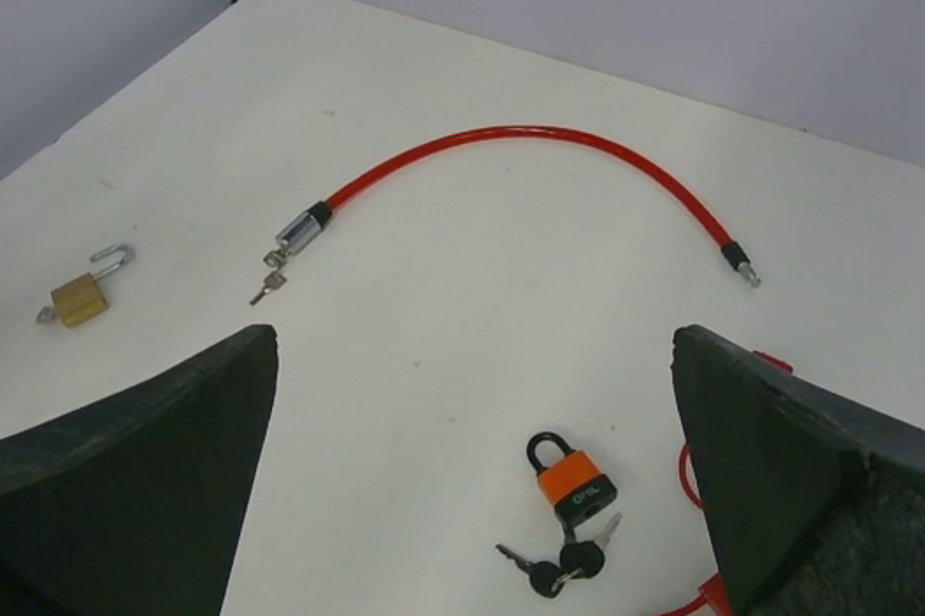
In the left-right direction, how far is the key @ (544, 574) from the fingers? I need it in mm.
47 millimetres right
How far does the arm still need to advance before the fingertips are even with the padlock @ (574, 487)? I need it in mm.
About 108 millimetres
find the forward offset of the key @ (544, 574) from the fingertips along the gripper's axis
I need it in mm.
About 53 millimetres
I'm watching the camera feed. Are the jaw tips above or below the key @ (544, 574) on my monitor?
Above
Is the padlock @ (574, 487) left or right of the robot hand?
Right
